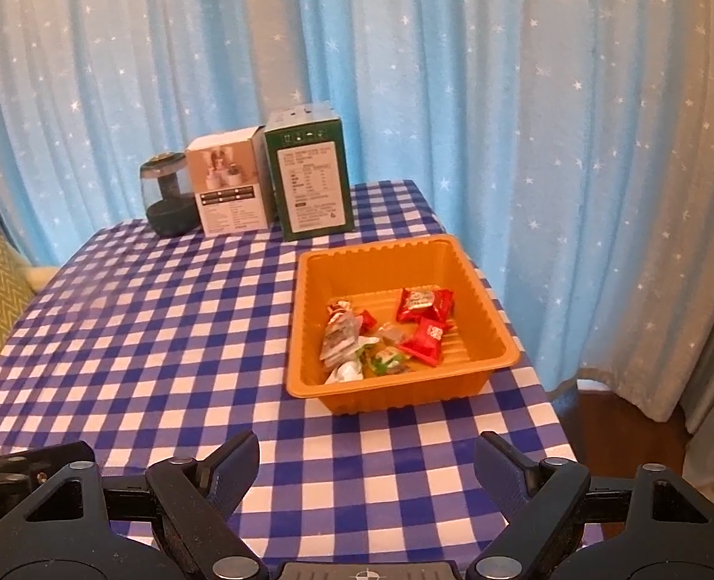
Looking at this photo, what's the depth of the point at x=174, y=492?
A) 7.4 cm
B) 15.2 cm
A
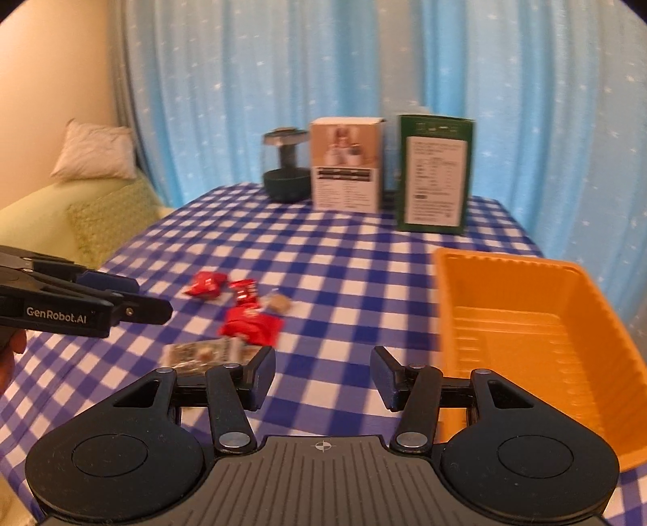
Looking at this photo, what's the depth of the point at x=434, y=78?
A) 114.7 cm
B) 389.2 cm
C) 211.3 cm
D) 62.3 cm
D
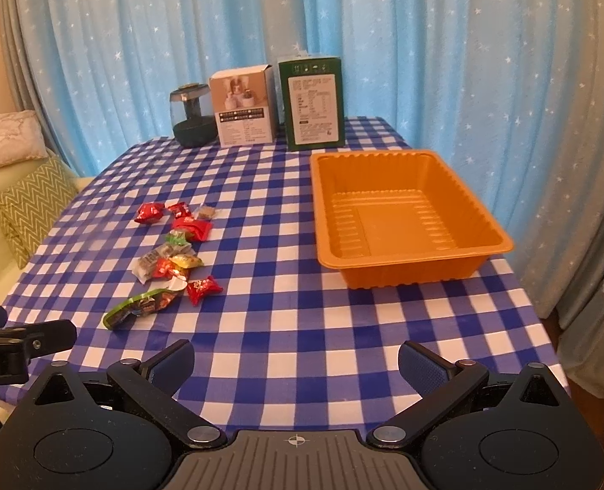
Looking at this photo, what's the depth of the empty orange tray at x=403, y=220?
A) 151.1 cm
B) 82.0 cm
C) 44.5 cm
C
